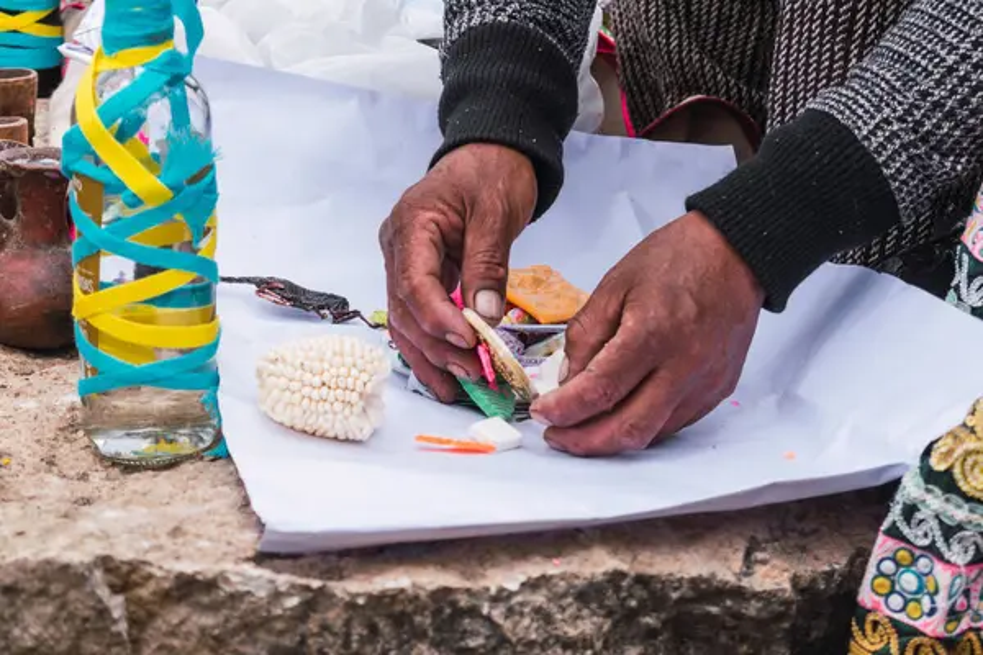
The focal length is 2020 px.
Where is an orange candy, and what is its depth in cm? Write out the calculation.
Pixel: (544, 293)
Edges: (508, 279), (579, 310)
Size in pixels = √((579 − 508)² + (310 − 279)²) = 77 px
Physical size ≈ 4.9 cm
Depth = focal length × physical size / size in pixels = 2020 × 4.9 / 77 = 128.5 cm
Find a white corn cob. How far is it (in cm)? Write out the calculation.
Pixel: (325, 385)
Edges: (258, 380), (380, 390)
Size in pixels = √((380 − 258)² + (390 − 380)²) = 122 px
Physical size ≈ 6.7 cm
Depth = focal length × physical size / size in pixels = 2020 × 6.7 / 122 = 110.9 cm
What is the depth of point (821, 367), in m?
1.232
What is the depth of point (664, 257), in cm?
111.2
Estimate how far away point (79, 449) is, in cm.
113.6
